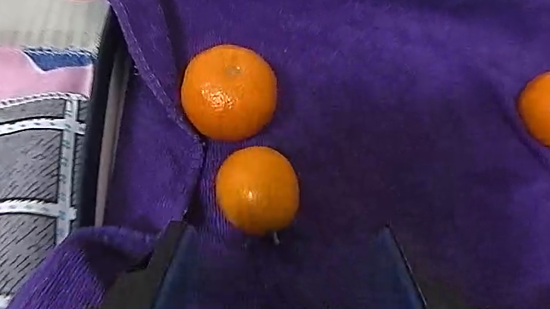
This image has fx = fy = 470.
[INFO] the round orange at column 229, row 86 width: 0.04 m.
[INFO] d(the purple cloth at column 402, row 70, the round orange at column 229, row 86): 0.11 m.
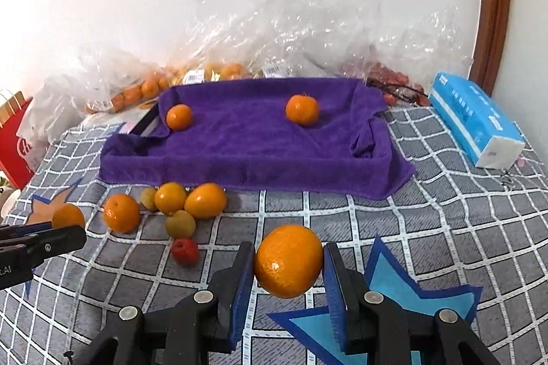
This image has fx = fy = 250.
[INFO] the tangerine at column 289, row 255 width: 0.03 m.
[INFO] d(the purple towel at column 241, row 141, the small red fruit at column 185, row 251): 0.16 m.
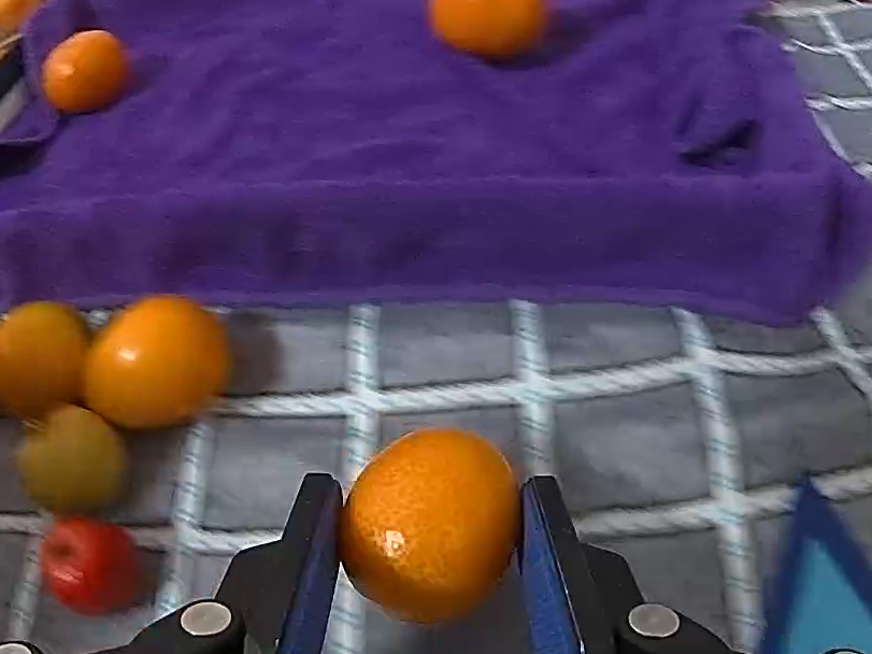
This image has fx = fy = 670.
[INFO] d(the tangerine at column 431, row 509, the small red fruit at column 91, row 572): 0.08 m.
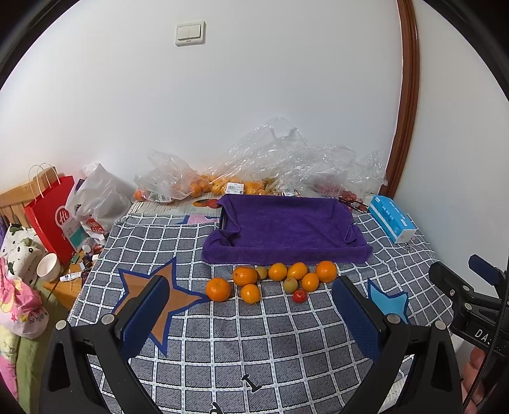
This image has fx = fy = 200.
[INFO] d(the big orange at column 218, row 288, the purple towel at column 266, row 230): 0.20 m.
